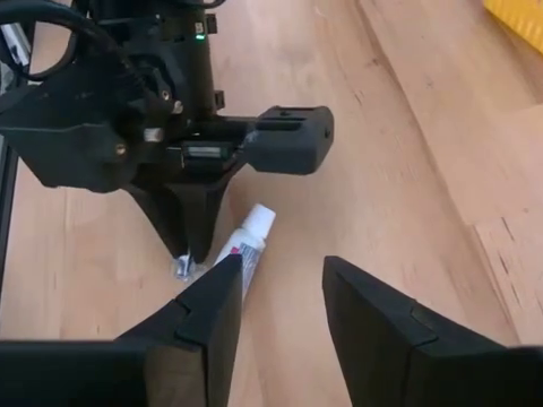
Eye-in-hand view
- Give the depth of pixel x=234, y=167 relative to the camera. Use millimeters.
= 193
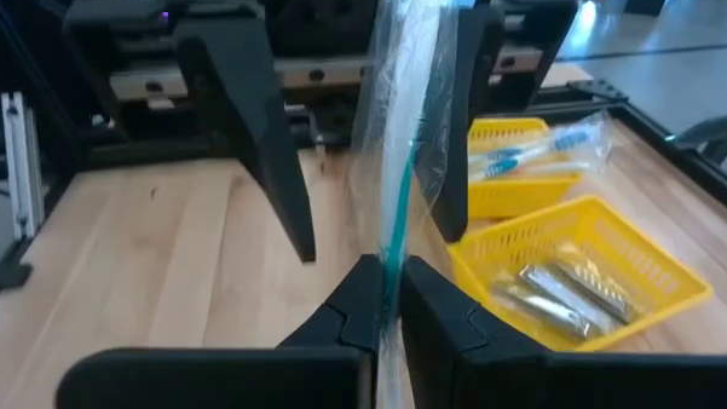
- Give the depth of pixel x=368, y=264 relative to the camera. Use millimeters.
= 97
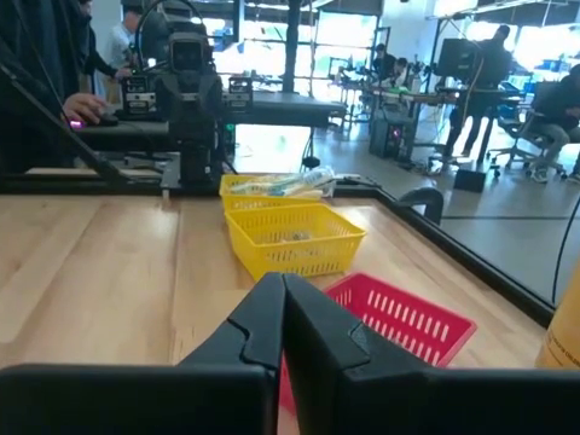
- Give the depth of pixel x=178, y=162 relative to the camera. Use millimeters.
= 833
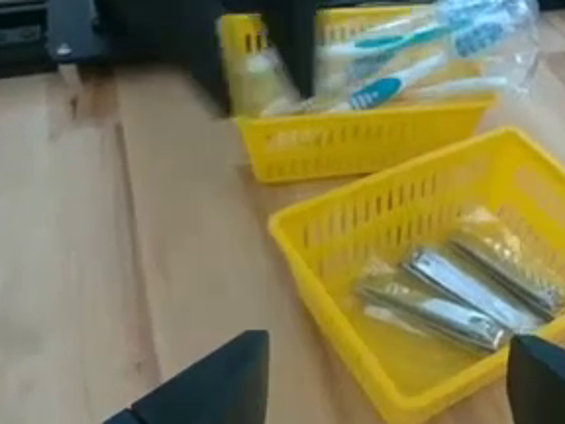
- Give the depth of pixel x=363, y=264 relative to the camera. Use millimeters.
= 338
